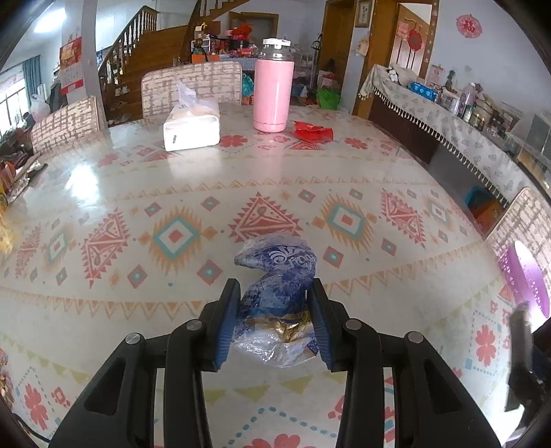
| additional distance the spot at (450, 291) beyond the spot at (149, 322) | 1.4 inches |
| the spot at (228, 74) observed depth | 25.2 inches |
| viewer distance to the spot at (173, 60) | 81.9 inches |
